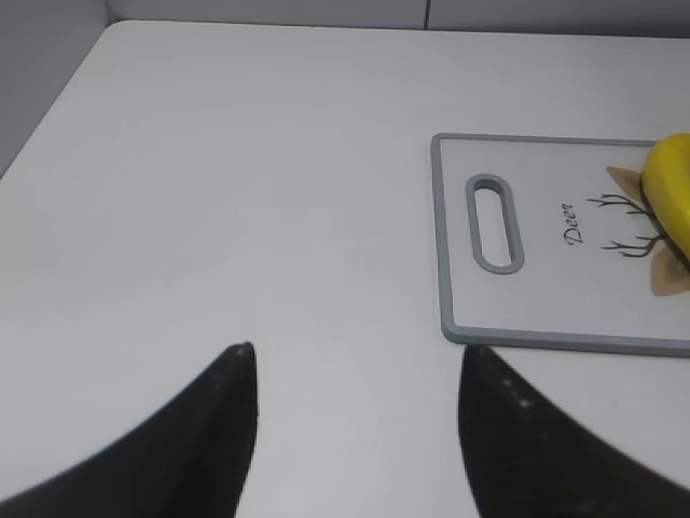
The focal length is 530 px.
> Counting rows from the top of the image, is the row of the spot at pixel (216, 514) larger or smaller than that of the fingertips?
Larger.
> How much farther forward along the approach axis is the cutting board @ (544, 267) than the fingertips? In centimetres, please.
27.9 centimetres.
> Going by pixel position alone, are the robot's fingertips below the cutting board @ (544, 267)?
Yes.
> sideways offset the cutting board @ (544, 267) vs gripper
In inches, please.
6.0 inches right.
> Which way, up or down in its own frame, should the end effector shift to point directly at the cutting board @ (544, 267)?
Down.
